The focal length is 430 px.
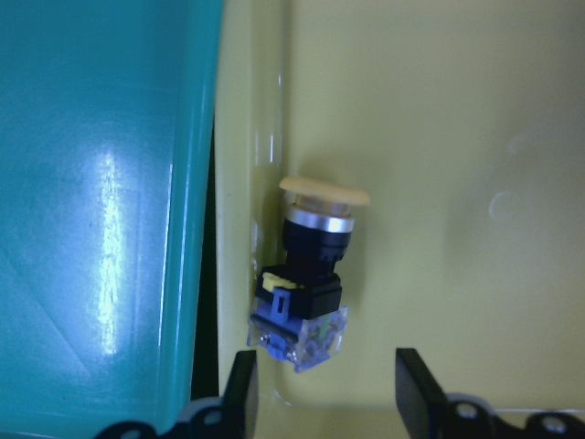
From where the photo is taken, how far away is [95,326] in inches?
8.56

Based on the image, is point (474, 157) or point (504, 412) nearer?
point (474, 157)

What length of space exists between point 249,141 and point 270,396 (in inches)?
5.26

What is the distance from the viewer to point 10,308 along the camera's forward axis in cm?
21.5

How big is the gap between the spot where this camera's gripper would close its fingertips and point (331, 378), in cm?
7.2

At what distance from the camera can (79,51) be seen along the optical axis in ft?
0.600

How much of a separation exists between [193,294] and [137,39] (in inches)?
4.41

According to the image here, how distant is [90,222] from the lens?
203 millimetres

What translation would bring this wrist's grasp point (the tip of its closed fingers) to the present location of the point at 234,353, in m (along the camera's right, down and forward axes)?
(-0.039, 0.003, 0.031)

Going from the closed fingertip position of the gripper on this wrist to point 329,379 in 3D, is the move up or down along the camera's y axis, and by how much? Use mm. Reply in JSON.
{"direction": "down", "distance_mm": 27}

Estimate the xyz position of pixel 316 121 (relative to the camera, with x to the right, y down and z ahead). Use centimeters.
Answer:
(1.0, -4.4, 19.2)

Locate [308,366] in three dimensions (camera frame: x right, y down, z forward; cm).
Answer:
(0.6, 6.3, 18.4)

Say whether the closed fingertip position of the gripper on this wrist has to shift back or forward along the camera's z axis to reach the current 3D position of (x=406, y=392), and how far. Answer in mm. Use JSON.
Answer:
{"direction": "back", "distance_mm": 21}

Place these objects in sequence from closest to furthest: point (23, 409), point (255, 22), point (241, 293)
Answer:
point (255, 22), point (241, 293), point (23, 409)

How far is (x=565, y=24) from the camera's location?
7.14 inches

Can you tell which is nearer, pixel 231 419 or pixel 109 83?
pixel 231 419

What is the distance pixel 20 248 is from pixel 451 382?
231 millimetres

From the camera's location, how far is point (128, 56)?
18.3 centimetres

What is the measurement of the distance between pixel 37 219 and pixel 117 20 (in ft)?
0.327

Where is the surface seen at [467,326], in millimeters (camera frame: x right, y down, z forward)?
(90, 56, 220)

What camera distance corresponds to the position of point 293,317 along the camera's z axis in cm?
17.3

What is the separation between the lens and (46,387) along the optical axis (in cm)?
22.7

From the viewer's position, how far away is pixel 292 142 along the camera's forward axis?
0.637ft

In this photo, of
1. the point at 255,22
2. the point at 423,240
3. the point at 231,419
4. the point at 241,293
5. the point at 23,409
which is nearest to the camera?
the point at 231,419

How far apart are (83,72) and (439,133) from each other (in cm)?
16.0

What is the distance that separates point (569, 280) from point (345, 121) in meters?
0.140
